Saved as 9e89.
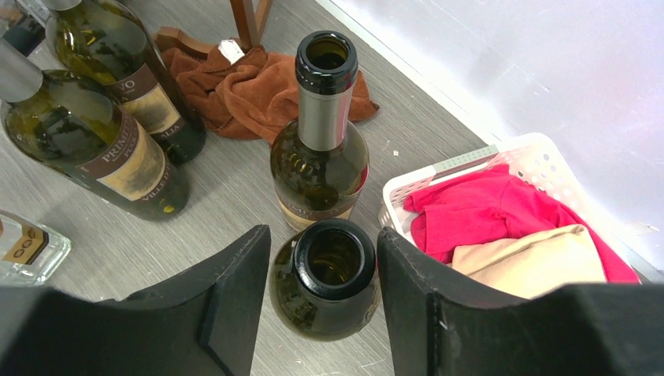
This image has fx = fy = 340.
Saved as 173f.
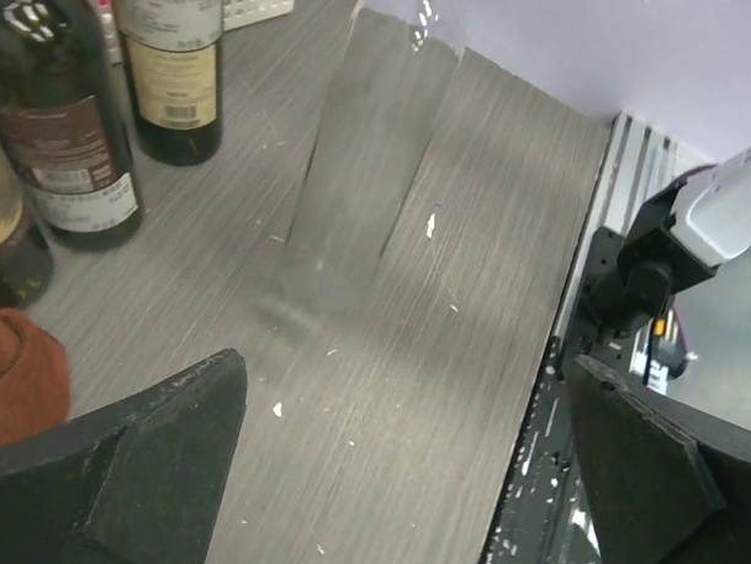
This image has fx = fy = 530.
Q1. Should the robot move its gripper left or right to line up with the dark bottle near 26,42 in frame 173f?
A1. left

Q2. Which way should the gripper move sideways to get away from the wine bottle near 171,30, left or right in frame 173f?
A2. right

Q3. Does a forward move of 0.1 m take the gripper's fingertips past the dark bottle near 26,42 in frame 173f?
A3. Nope.

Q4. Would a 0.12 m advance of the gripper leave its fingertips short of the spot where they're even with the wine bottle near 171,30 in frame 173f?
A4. Yep.

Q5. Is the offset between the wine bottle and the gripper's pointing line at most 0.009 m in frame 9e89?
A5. Nope.

